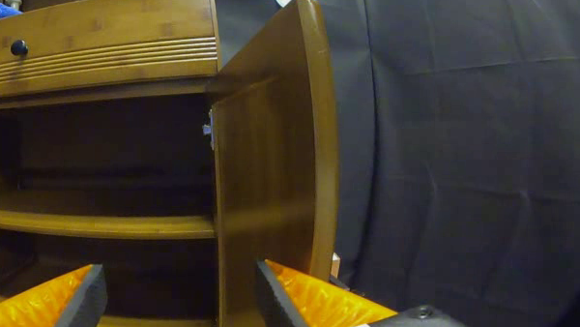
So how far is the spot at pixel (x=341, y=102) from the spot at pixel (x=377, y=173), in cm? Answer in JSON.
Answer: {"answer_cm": 33}
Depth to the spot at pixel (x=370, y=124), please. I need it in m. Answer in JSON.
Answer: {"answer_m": 1.13}
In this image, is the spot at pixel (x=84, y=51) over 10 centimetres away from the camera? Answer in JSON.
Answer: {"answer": true}
